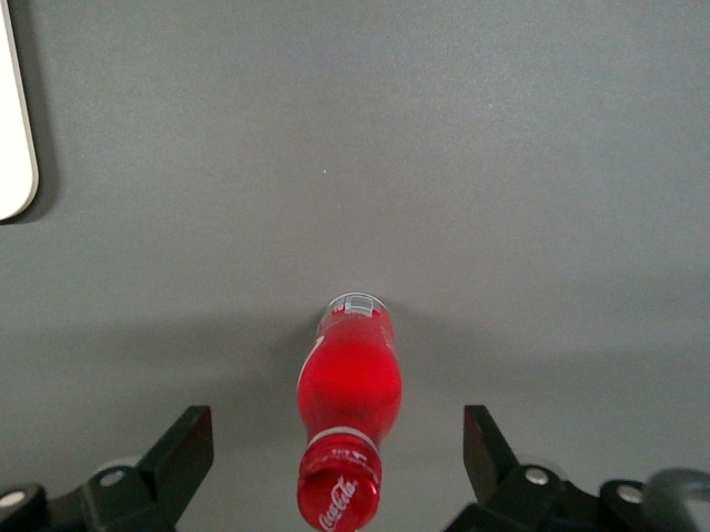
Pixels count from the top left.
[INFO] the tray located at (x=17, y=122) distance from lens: 28.9 centimeters
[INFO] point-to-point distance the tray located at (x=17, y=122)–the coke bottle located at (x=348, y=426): 30.8 centimeters
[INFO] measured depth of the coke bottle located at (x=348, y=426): 15.5 centimeters
